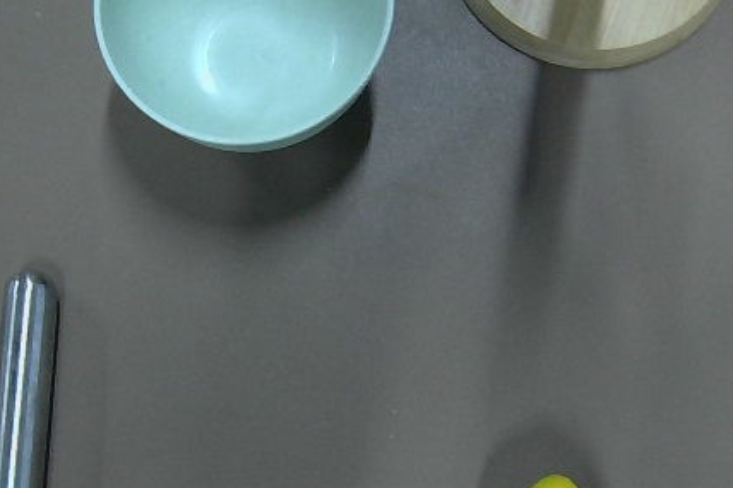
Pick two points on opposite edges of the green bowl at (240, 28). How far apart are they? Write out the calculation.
True size ≈ 12.8 cm
Opposite edges: (96, 34), (387, 34)
Size in the image = 387 − 96 = 291 px
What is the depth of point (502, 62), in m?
0.403
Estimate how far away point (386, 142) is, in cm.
39.9
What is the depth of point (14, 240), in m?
0.398
